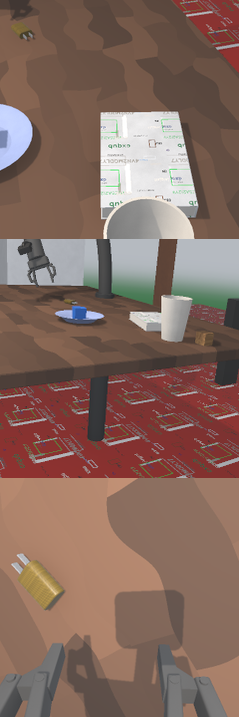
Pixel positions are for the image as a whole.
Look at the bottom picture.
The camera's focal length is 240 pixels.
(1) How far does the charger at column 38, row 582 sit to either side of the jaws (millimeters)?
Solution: 72 mm left.
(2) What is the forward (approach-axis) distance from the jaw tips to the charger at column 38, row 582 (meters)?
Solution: 0.085 m.
